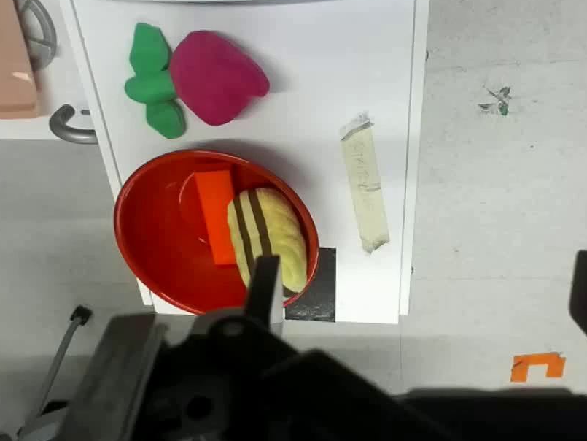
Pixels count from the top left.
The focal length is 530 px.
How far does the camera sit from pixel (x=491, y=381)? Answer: 158.3 cm from the camera.
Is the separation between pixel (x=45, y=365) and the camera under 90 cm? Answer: no
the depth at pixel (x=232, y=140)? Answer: It's 42.0 cm away.
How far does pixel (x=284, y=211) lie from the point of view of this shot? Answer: I'd estimate 41.2 cm.
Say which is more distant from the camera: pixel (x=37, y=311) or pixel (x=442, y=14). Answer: Pixel (x=37, y=311) is the farther one.
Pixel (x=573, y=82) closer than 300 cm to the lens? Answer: yes
